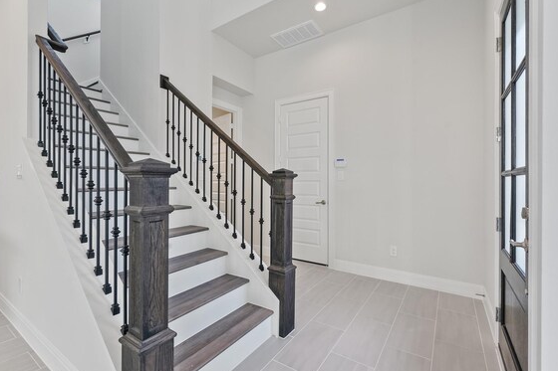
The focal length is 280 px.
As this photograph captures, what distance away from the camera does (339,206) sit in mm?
3728

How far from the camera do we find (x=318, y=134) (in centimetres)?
389

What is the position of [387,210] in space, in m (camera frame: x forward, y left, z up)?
(3.38, -1.29, -0.29)

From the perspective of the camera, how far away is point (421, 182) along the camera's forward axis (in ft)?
10.3

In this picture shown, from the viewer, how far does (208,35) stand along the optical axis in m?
3.59

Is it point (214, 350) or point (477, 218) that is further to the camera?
point (477, 218)

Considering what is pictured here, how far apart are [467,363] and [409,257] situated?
4.62ft

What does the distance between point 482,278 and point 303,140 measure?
2.58 metres

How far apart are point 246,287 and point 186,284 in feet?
1.57

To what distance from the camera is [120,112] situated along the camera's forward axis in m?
3.37

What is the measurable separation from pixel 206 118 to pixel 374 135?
6.59 ft

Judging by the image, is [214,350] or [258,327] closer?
[214,350]

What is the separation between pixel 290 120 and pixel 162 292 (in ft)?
10.6

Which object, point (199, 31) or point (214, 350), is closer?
point (214, 350)

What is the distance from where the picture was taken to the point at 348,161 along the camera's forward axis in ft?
11.9

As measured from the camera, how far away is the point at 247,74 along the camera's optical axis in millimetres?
4305

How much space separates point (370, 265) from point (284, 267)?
1730mm

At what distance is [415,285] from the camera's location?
319 centimetres

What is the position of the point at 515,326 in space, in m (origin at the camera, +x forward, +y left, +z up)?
(1.51, -1.24, -0.74)

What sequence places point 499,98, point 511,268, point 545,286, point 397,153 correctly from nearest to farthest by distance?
point 545,286
point 511,268
point 499,98
point 397,153

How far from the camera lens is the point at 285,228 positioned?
2.15 m

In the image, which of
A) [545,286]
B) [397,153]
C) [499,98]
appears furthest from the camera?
[397,153]

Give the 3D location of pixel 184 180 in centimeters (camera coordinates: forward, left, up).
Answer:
(289, 97, 6)
